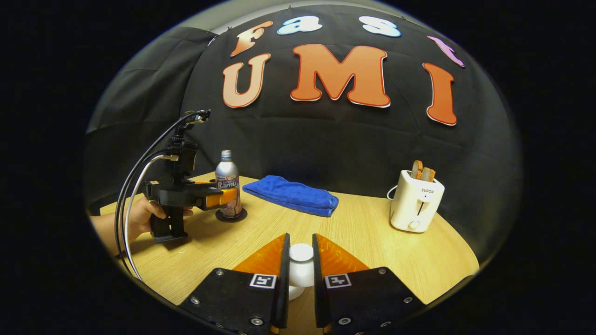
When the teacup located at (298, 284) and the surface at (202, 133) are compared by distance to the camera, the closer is the teacup located at (298, 284).
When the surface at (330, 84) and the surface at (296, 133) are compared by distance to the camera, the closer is the surface at (330, 84).
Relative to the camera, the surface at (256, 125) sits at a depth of 63cm.
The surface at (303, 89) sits 51cm from the camera.
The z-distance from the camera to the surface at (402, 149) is 45cm.
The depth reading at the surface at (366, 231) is 35cm.
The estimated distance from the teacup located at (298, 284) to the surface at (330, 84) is 61cm.
